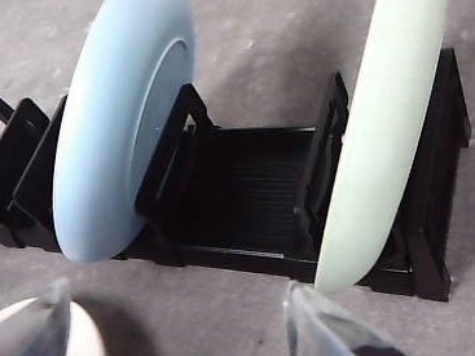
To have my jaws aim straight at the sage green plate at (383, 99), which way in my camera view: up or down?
Move up in the image.
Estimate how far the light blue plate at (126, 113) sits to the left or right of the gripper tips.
Looks like 0.028 m to the left.
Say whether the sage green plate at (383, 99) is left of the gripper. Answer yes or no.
No
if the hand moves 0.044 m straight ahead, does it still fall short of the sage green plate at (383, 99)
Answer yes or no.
Yes
